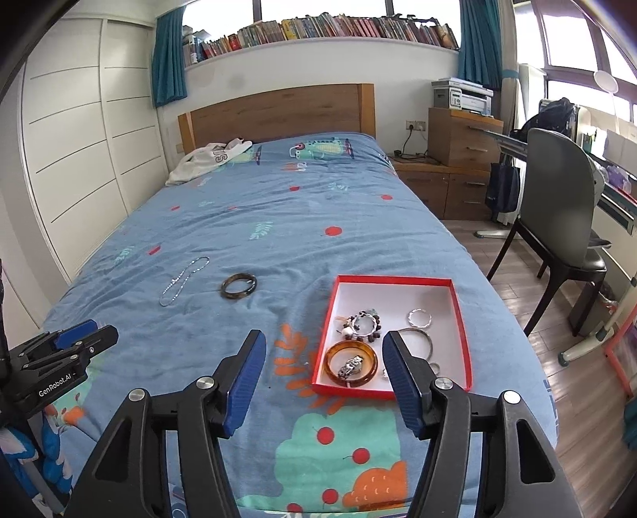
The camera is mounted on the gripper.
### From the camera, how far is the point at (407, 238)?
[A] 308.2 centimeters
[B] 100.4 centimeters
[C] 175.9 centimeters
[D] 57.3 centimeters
D

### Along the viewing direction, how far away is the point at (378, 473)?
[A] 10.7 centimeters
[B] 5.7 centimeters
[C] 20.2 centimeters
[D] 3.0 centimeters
C

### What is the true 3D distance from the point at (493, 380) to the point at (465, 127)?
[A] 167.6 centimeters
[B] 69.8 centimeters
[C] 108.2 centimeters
A

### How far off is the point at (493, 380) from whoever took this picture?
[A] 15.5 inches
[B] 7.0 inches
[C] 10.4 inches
C

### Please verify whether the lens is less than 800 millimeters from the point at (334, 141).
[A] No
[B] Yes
A

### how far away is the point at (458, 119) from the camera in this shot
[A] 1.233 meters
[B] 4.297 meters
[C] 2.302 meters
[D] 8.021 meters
A

